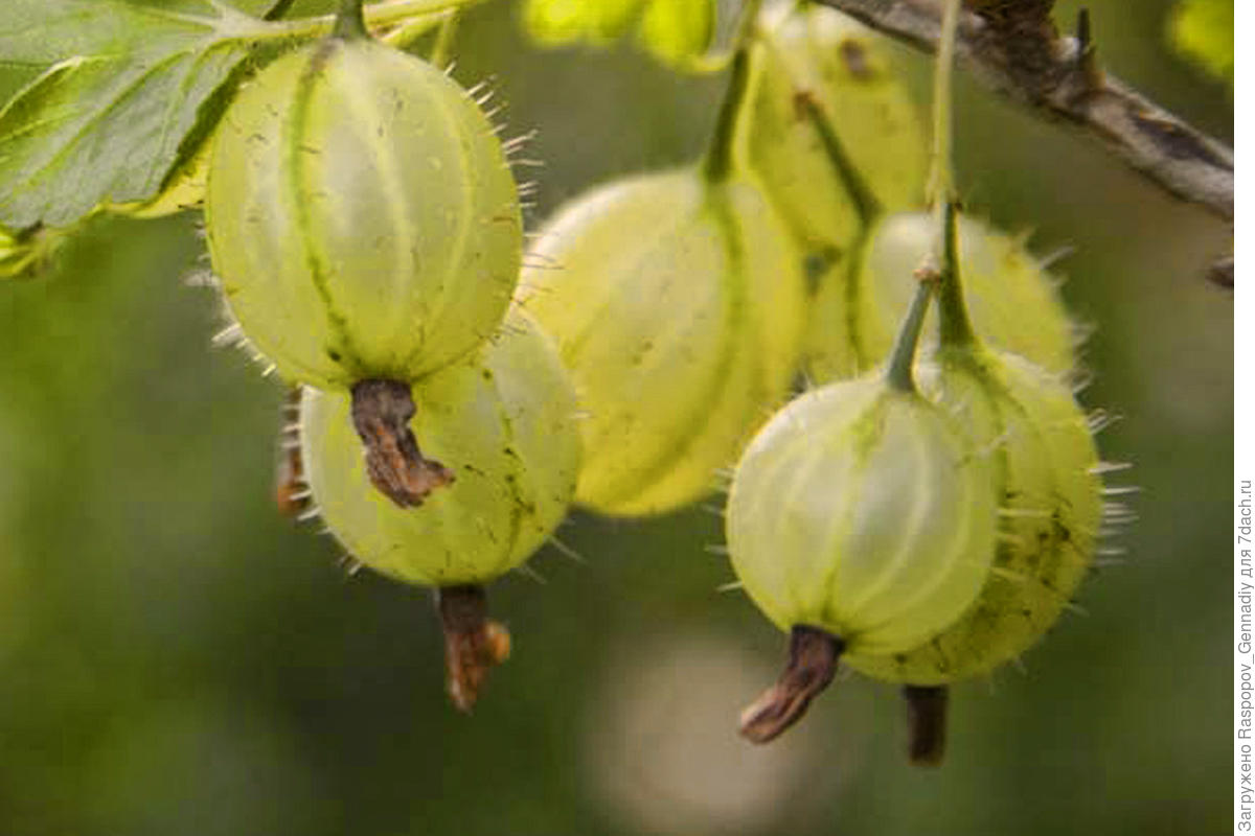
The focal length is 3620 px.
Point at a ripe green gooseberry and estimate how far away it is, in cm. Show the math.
Location: (858, 527)
Endpoints: (763, 741), (925, 289)
Size in pixels = √((925 - 763)² + (741 - 289)²) = 480 px
True size ≈ 2.6 cm
Depth = focal length × true size / size in pixels = 3620 × 2.6 / 480 = 19.6 cm
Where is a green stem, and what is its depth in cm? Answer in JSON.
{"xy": [952, 282], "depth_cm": 20.9}
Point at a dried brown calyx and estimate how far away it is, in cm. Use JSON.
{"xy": [394, 442], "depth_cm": 19.3}
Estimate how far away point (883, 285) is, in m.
0.230
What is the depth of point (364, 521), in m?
0.209
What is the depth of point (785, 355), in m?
0.234
